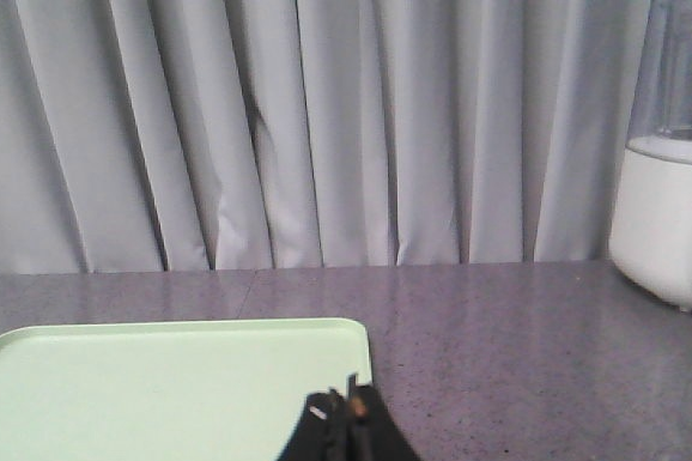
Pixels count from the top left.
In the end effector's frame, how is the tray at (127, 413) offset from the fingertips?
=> Left: 17.3 cm, down: 20.6 cm, forward: 31.4 cm.
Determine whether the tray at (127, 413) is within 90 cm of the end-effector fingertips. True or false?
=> True.
